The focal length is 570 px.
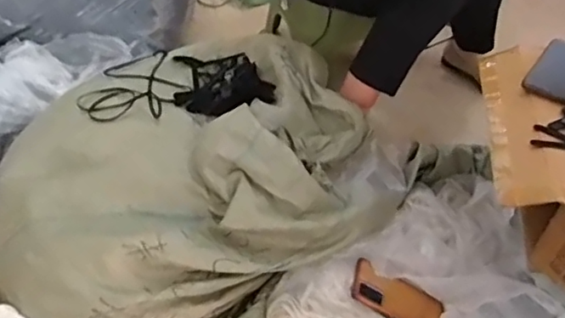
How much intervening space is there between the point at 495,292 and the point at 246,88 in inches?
21.31

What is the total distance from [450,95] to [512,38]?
23.10 inches

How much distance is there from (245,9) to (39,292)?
0.980m

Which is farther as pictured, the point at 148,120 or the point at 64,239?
the point at 148,120

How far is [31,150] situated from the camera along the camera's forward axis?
37.15 inches

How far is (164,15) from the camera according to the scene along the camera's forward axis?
136.6 cm

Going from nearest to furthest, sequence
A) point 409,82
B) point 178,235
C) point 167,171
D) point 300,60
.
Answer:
point 178,235 < point 167,171 < point 300,60 < point 409,82

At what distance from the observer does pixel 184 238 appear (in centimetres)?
81.4

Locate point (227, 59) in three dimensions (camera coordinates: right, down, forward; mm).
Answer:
(-107, -197, 1149)

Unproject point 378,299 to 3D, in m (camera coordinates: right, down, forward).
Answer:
(0.142, 0.206, 0.832)

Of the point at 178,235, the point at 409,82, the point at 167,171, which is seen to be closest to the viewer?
the point at 178,235

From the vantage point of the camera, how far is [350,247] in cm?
85.6

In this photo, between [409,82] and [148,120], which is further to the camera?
[409,82]

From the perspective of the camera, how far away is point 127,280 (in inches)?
31.14

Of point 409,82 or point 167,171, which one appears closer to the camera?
point 167,171

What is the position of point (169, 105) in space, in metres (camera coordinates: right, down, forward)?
(-0.188, -0.090, 0.992)

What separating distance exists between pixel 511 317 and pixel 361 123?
40.4 centimetres

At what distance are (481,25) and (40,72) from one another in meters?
0.912

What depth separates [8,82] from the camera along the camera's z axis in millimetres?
1117

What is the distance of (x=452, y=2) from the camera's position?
1022 millimetres

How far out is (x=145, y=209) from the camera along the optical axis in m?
0.866

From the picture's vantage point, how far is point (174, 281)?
809mm

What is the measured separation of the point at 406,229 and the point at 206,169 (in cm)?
32.2
